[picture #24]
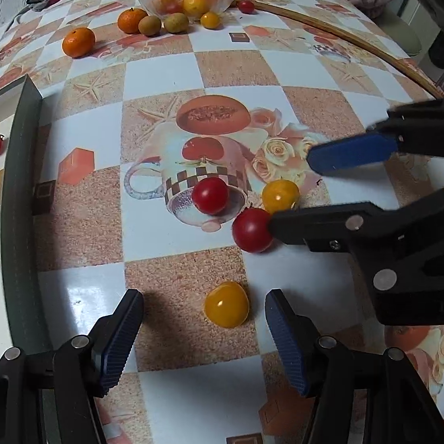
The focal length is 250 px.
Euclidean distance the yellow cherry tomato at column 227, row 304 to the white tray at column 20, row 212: 13.6 centimeters.
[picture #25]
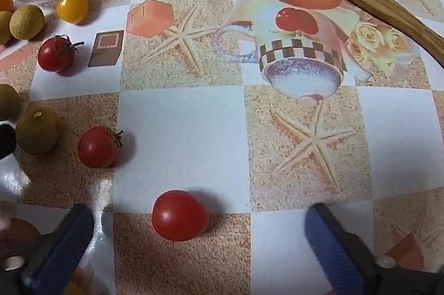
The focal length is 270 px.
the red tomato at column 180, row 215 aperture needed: 2.4 centimeters.
